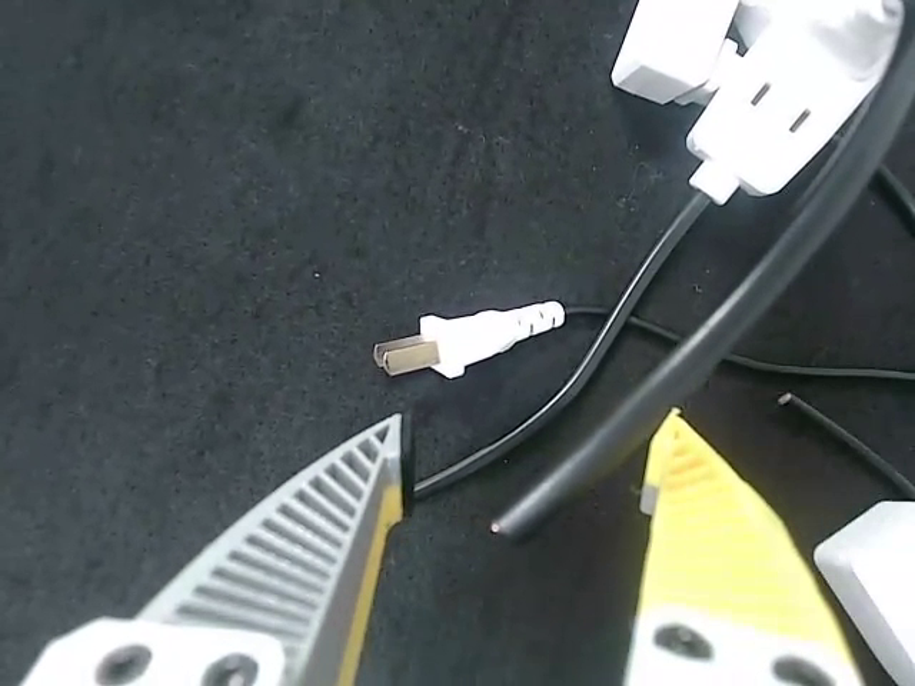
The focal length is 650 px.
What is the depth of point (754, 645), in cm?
7.6
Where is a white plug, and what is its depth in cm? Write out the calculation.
Position in the image: (446, 346)
Edge pixels: (373, 354), (531, 336)
Apparent span = √((531 − 373)² + (354 − 336)²) = 159 px
True span ≈ 4.5 cm
Distance = focal length × true span ÷ apparent span = 650 × 4.5 ÷ 159 = 18.4 cm
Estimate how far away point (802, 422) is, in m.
0.18
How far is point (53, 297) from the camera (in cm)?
18.3
